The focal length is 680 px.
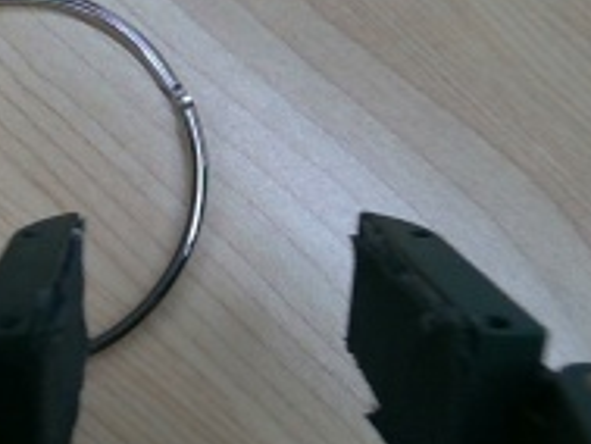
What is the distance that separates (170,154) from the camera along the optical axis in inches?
6.14

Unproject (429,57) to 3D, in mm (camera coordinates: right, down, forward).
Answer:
(31, -39, 171)

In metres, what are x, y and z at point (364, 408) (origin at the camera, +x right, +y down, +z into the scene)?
(0.014, 0.041, 0.156)

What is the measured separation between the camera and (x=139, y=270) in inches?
5.94

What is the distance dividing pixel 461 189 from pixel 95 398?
9.7 cm

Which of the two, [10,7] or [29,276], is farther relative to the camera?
[10,7]

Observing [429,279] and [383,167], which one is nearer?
[429,279]

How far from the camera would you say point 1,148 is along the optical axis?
0.148 m

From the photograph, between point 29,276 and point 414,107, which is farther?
point 414,107

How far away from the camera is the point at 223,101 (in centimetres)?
16.0

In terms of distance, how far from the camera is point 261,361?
0.153 m

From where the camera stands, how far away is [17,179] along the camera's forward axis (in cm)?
14.8

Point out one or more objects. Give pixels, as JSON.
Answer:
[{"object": "ring", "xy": [17, 148]}]

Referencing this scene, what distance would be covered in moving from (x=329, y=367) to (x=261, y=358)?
0.016 metres

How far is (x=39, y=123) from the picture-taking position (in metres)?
0.151

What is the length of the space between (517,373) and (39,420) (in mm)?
51

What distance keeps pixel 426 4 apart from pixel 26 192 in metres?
0.106

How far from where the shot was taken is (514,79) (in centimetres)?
17.4
